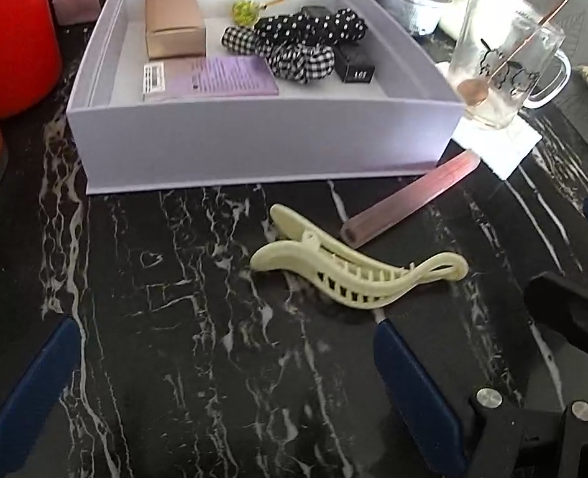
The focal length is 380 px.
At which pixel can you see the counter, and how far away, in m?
(225, 442), 0.139 m

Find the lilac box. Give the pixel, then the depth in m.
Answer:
(267, 150), 0.199 m

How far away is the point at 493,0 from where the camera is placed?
20.9cm

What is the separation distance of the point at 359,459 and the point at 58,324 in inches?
5.14

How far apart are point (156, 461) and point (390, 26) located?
0.321m

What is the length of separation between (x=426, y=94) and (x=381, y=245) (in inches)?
4.49

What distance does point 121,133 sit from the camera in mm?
165

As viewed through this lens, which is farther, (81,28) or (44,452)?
(81,28)

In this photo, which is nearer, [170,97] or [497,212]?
[170,97]

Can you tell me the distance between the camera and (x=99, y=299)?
0.161 metres

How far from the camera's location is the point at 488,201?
0.246 m

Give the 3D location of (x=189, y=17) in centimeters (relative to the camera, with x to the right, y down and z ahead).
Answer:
(-7.3, -16.7, 24.4)

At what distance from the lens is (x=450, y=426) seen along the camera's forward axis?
0.236 feet

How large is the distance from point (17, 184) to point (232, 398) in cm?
17.8

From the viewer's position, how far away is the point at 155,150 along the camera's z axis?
180 millimetres

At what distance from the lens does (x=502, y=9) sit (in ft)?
0.679

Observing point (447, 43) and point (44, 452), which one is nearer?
point (44, 452)

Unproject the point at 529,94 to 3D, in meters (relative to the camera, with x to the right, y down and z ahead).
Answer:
(0.207, -0.114, 0.264)

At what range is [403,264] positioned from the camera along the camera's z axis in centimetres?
20.3
